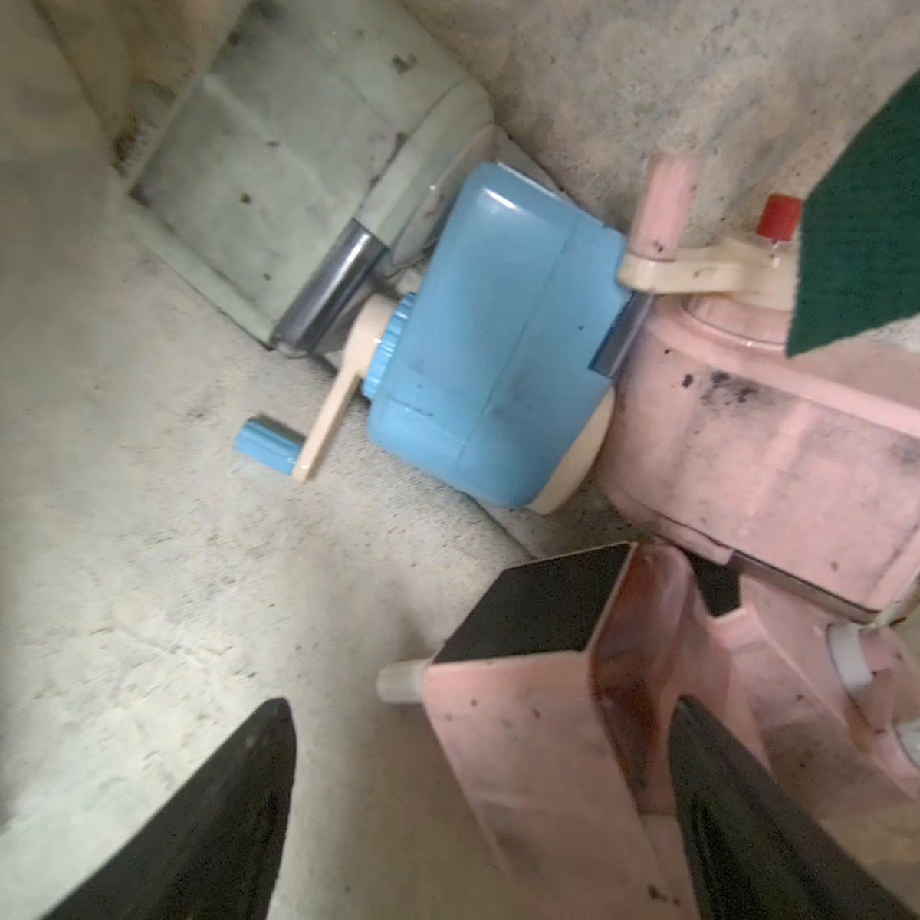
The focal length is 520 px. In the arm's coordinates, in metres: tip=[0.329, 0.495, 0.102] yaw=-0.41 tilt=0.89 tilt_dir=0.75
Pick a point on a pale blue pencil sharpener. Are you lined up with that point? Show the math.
Pale blue pencil sharpener: at (493, 407)
Spot straight below the gripper: (417, 715)
Gap right in the image ≈ 0.011 m
Gap up in the image ≈ 0.072 m
Image right, in the arm's axes = (cos(yaw), sin(yaw)) = (cos(-0.41), sin(-0.41)) = (0.917, -0.399)
Image up, in the arm's axes = (-sin(yaw), cos(yaw)) = (0.399, 0.917)
Move = gap right × image right + gap up × image up = 0.011 × (0.917, -0.399) + 0.072 × (0.399, 0.917) = (0.039, 0.062) m
Goal = tip + move = (0.329, 0.495) + (0.039, 0.062) = (0.368, 0.557) m
Distance to move = √(0.039² + 0.062²) = 0.073 m
Lined up (within 0.02 m)? 0.073 ≥ 0.02, so no
